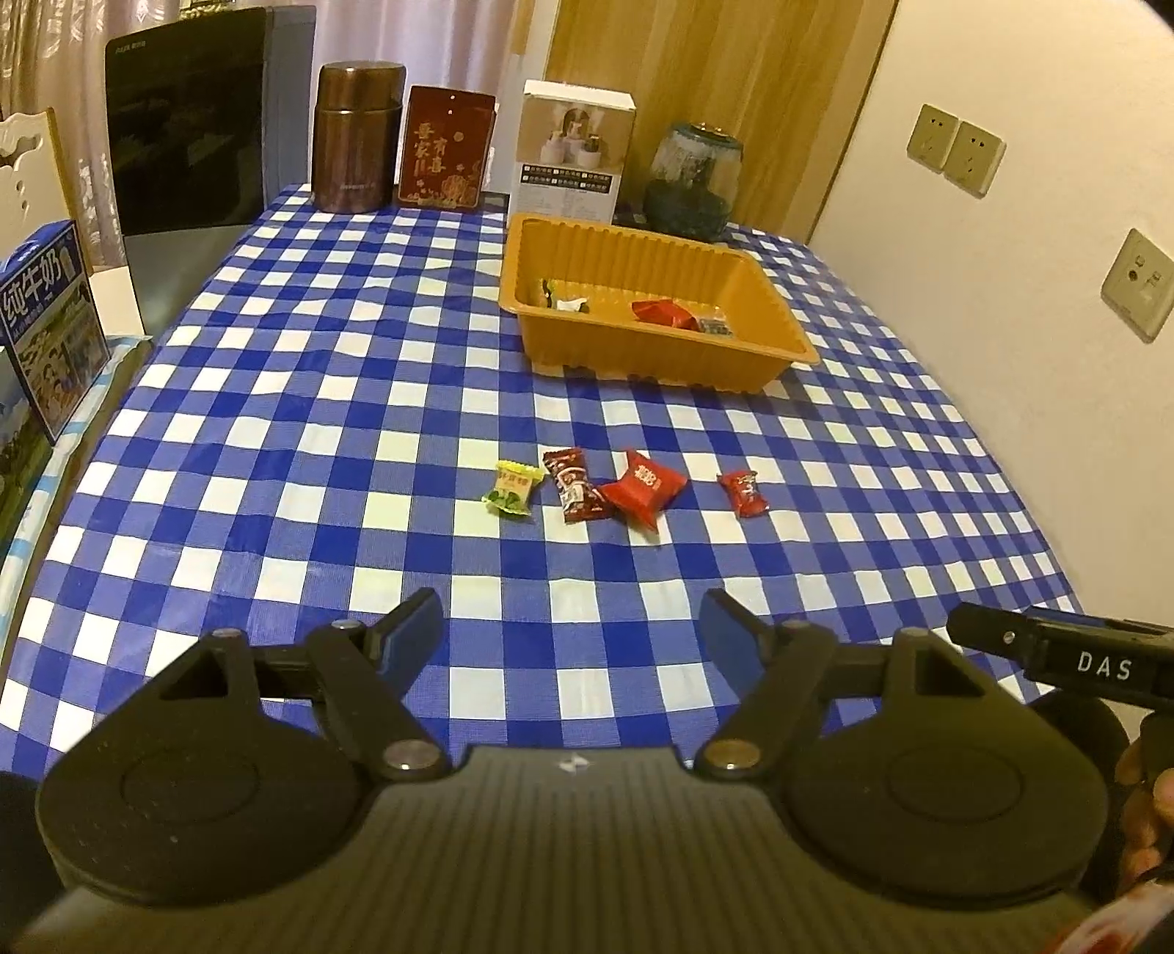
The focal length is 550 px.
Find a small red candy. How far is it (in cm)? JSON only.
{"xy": [743, 494], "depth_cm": 36.7}
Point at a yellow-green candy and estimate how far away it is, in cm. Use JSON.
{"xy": [512, 489], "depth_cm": 33.5}
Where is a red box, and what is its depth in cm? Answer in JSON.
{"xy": [446, 151], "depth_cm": 58.4}
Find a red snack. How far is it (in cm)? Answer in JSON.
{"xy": [659, 310], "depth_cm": 49.9}
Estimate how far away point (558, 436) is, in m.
0.397
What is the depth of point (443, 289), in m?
0.507
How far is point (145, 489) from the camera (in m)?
0.276
